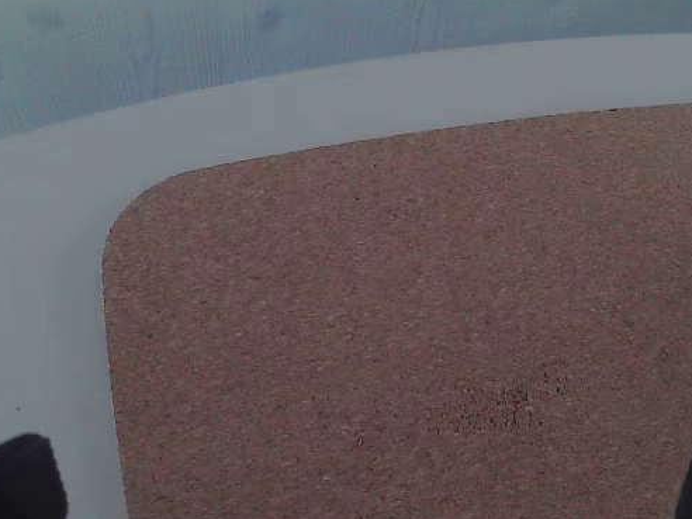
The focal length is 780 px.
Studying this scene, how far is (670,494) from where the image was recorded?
0.759 ft

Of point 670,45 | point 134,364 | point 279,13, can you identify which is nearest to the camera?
point 134,364

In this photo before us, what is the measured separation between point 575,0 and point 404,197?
49.5 cm

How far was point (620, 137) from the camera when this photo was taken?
312 millimetres

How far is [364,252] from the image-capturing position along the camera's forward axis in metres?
0.280

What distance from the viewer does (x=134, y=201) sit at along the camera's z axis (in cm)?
29.3

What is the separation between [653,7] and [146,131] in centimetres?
59.3

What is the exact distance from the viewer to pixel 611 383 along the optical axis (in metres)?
0.253

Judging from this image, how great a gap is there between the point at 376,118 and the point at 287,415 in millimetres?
133

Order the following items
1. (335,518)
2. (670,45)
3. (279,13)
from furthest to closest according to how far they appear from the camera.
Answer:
(279,13)
(670,45)
(335,518)

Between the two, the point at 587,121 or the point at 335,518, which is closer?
the point at 335,518

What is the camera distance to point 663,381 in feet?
0.830

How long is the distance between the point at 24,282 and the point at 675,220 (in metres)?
0.259

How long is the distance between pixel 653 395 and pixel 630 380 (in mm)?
10

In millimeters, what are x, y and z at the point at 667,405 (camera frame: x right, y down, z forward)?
(112, 50, 248)

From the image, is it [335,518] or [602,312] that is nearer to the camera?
[335,518]

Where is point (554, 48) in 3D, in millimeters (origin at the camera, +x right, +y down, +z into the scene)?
(98, -101, 344)

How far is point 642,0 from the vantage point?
2.272ft

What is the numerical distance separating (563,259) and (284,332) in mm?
105

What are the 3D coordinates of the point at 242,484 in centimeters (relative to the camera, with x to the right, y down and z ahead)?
(-3.3, 7.1, 23.5)

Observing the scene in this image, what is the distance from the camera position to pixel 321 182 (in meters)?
0.297

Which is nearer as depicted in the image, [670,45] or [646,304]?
[646,304]

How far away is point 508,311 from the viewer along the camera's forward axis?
26.7 centimetres
